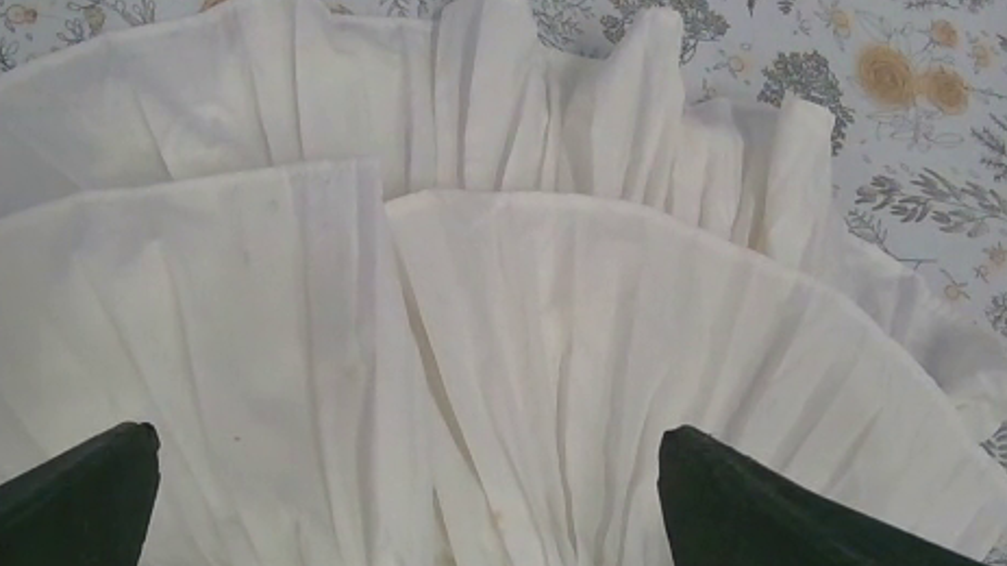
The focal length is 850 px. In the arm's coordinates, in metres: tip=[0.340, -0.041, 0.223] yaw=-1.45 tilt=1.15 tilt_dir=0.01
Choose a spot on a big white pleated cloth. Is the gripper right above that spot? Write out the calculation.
Big white pleated cloth: pixel (412, 395)
Going straight down, the gripper lands at: (302, 500)
Offset right in the picture ~ 0.039 m
Offset up in the picture ~ 0.039 m
Picture right, in the arm's axes = (cos(yaw), sin(yaw)) = (cos(-1.45), sin(-1.45)) = (0.121, -0.993)
Picture up, in the arm's axes = (-sin(yaw), cos(yaw)) = (0.993, 0.121)
Move = offset right * picture right + offset up * picture up = 0.039 * (0.121, -0.993) + 0.039 * (0.993, 0.121) = (0.043, -0.034) m
New position = tip + move = (0.340, -0.041) + (0.043, -0.034) = (0.383, -0.075) m
Length of the move = sqrt(0.043**2 + (-0.034)**2) = 0.055 m
Lined up (within 0.02 m)? 0.055 >= 0.02, so no
